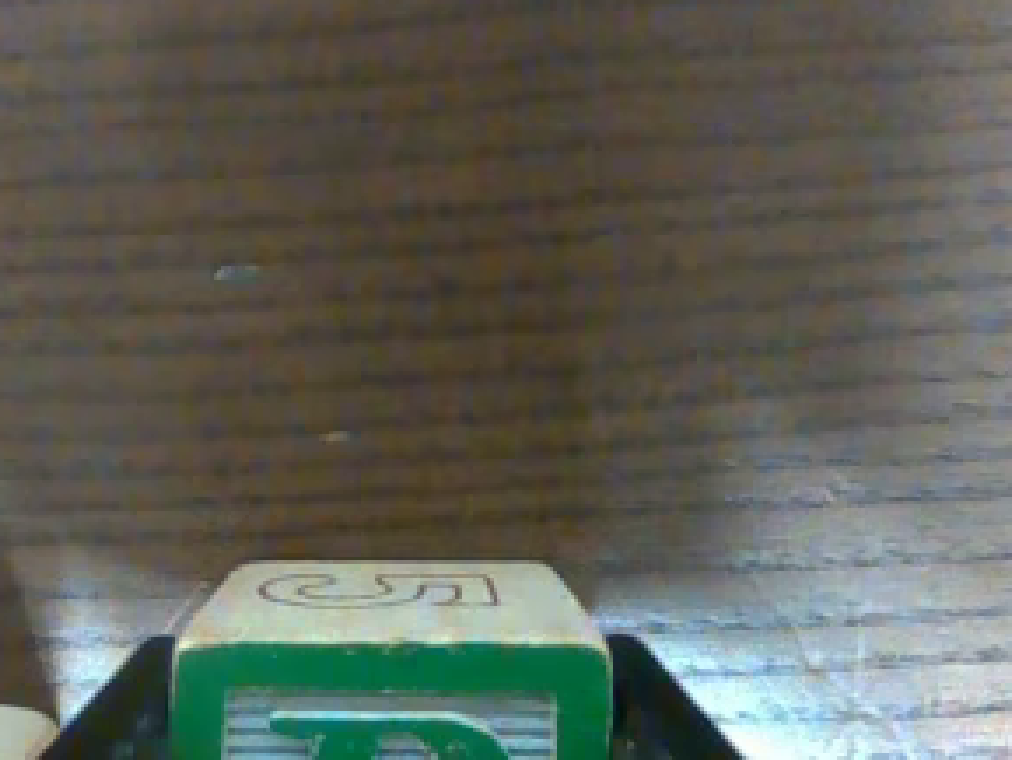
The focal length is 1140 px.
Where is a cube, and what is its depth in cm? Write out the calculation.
Position in the image: (386, 684)
Opposite edges: (176, 749), (607, 749)
Apparent size = 607 - 176 = 431 px
Real size ≈ 2.8 cm
Depth = focal length × real size / apparent size = 1140 × 2.8 / 431 = 7.4 cm
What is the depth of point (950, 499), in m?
0.10
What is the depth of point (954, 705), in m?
0.11
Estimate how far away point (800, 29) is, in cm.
9.5
